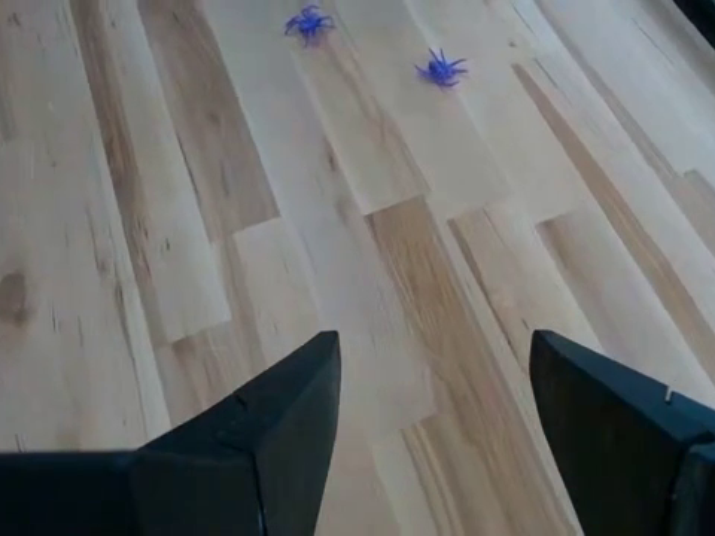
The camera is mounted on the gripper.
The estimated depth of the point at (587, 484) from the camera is 8cm.
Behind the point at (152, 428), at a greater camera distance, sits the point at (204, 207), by 4cm.
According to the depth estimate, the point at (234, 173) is 30cm from the camera.
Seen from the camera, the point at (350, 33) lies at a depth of 34cm.
